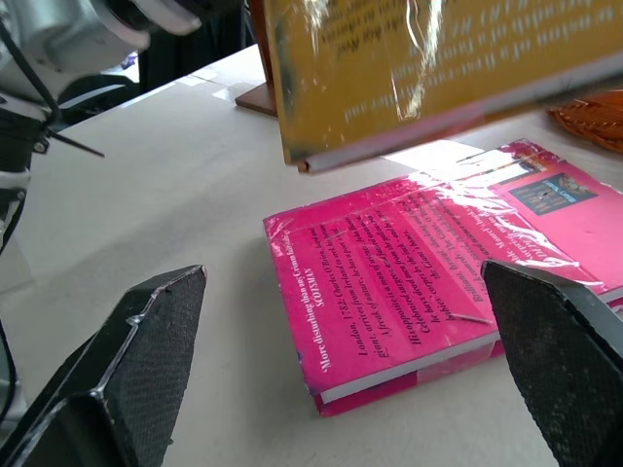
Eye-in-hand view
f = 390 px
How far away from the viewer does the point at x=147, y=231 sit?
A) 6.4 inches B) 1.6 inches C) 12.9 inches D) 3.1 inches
C
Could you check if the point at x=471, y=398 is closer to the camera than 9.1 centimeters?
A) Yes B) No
B
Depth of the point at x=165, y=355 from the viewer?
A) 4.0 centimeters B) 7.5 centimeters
B
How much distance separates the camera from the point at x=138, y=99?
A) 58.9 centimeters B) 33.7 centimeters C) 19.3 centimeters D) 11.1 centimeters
A
